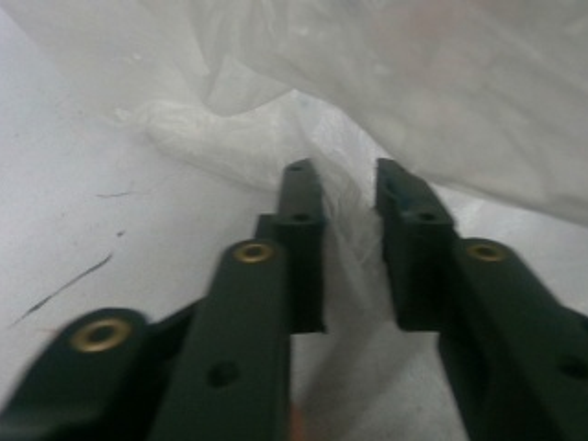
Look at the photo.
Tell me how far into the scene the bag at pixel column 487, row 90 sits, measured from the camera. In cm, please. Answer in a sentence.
By my estimate, the bag at pixel column 487, row 90 is 12.0 cm from the camera.
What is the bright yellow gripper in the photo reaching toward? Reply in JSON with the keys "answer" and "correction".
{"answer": "a thin, translucent piece of plastic", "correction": "the gripper is dark, nearly black, not bright yellow"}
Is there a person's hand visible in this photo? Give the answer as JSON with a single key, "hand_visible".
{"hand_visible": false}
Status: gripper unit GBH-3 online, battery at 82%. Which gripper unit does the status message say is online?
The gripper unit online is GBH-3.
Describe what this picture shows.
A dark two-fingered gripper is positioned around part of a crumpled, translucent plastic bag on a pale surface with a few dark marks.
